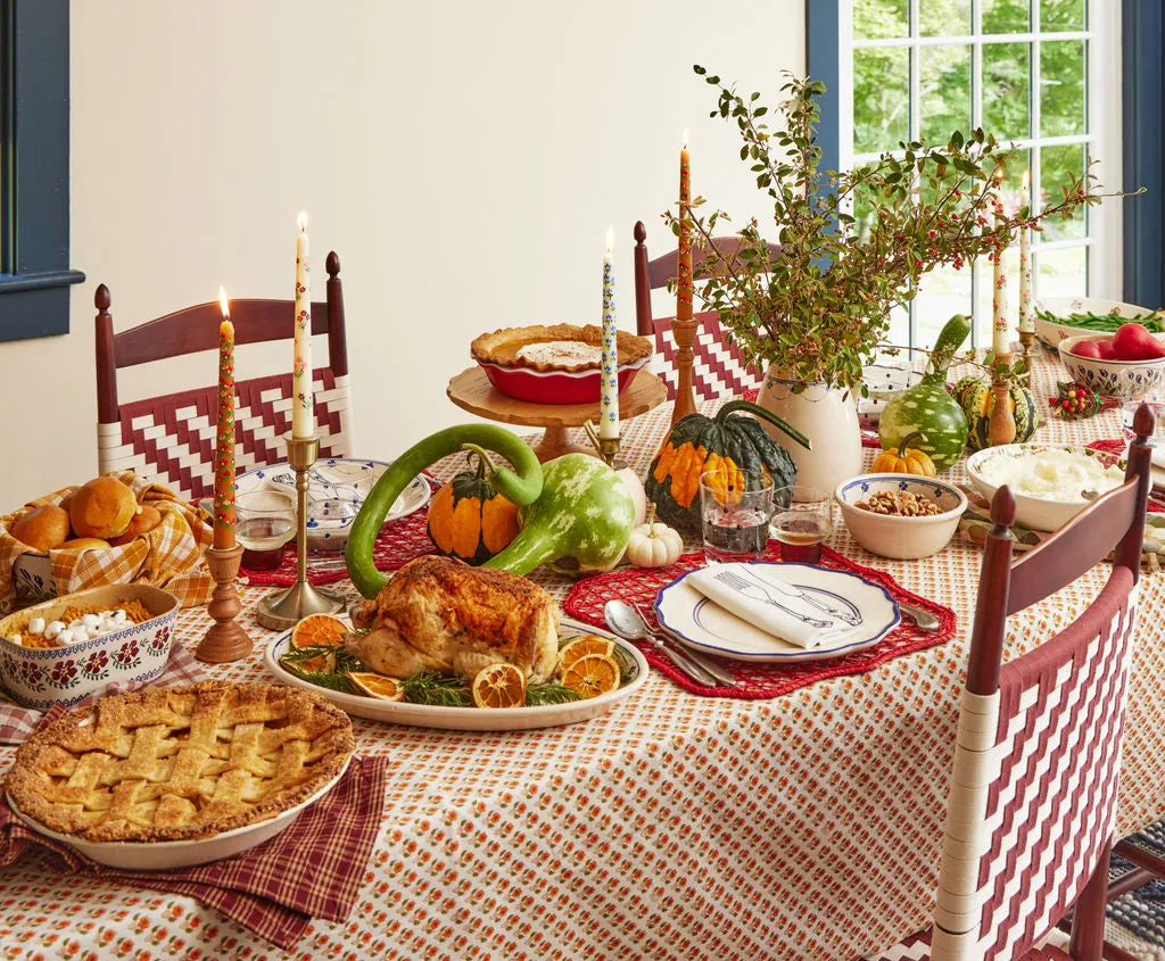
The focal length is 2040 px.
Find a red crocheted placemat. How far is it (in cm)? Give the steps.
Pixel: (759, 673)
Edges: (563, 607), (948, 638)
Span in the image = √((948 - 563)² + (638 - 607)²) = 386 px
Actual span ≈ 42.7 cm
Depth = focal length × actual span / span in the image = 2040 × 42.7 / 386 = 225.7 cm
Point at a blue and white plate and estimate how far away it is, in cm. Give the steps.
Pixel: (760, 641)
Edges: (660, 623), (897, 610)
Span in the image = √((897 - 660)² + (623 - 610)²) = 237 px
Actual span ≈ 26.4 cm
Depth = focal length × actual span / span in the image = 2040 × 26.4 / 237 = 227.2 cm
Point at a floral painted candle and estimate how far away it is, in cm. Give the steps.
Pixel: (224, 435)
Edges: (224, 290), (224, 548)
Span in the image = 548 - 290 = 258 px
Actual span ≈ 26.8 cm
Depth = focal length × actual span / span in the image = 2040 × 26.8 / 258 = 211.9 cm
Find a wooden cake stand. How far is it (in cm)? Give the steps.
Pixel: (550, 416)
Edges: (449, 397), (662, 402)
Span in the image = √((662 - 449)² + (402 - 397)²) = 213 px
Actual span ≈ 28.5 cm
Depth = focal length × actual span / span in the image = 2040 × 28.5 / 213 = 273.0 cm
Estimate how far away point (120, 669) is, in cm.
204.9
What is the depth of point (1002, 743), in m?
1.99
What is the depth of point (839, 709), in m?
2.15
